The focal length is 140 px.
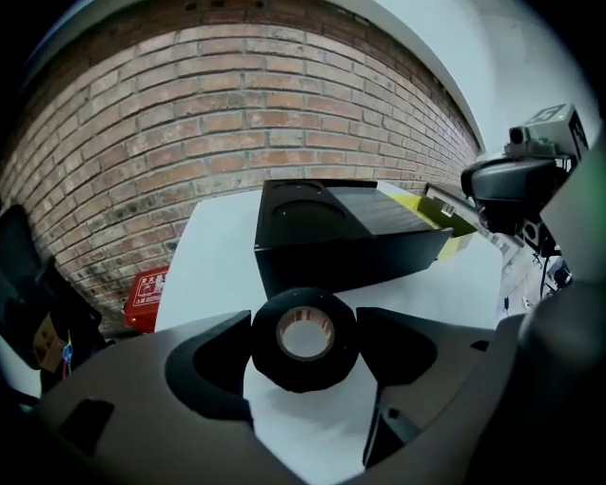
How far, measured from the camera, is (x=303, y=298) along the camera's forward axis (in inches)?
3.90

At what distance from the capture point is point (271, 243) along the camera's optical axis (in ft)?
0.354

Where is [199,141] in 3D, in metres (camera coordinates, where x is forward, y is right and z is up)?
(0.287, -0.278, 0.273)

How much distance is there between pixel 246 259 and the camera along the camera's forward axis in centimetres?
19.9

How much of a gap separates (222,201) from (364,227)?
0.392 meters

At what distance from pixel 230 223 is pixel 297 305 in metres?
0.247

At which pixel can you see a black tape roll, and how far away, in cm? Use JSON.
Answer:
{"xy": [304, 373], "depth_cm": 7.3}

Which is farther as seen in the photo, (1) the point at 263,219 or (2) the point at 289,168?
(2) the point at 289,168

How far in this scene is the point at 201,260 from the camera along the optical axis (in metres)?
0.191

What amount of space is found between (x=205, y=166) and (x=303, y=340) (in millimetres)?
466

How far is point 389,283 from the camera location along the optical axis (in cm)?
17.1

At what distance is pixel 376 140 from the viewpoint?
0.493 m

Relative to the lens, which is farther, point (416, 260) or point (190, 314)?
point (416, 260)

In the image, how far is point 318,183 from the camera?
0.818 ft

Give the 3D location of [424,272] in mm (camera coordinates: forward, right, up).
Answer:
(185, 191, -47)

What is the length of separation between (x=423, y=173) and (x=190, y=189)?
125.2cm

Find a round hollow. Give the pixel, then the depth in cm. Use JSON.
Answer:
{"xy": [304, 211], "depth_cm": 15.9}

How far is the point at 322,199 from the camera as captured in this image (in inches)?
7.39

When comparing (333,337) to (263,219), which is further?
(263,219)
